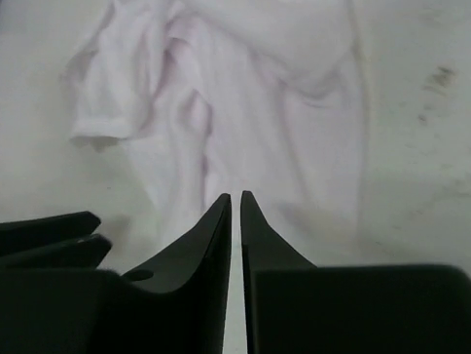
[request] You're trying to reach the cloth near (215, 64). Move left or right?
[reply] left
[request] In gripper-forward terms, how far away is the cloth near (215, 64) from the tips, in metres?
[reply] 0.109
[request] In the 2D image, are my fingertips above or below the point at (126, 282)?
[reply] above
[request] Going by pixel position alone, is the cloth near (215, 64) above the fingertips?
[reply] yes
